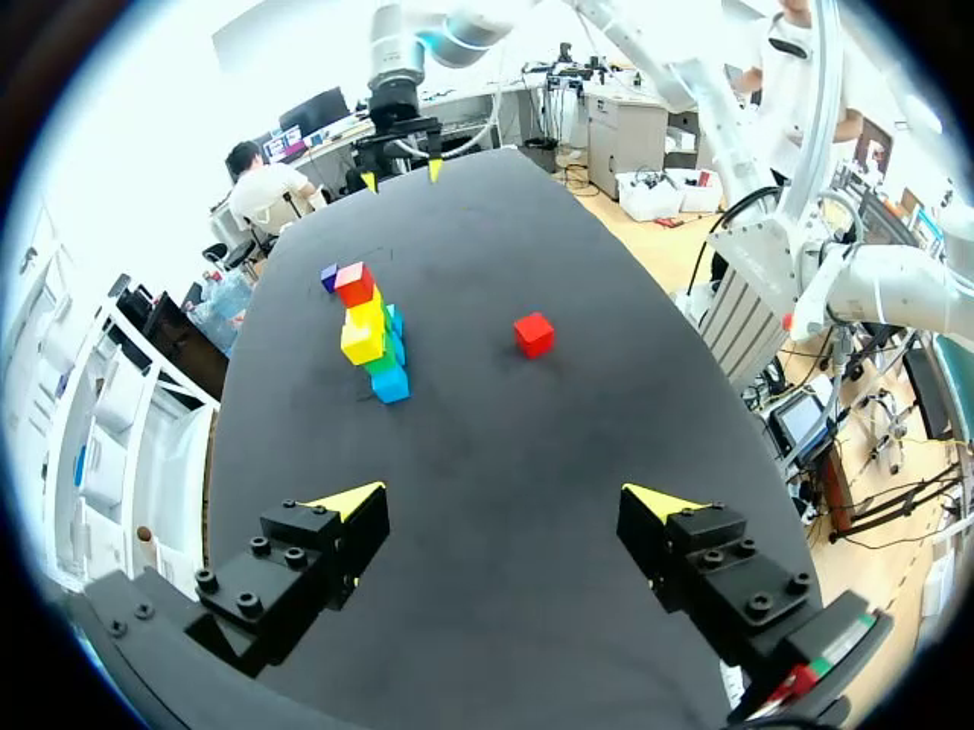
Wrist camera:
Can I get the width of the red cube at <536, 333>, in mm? 39mm
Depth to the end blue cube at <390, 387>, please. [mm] 315mm
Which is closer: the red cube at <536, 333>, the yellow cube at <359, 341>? The yellow cube
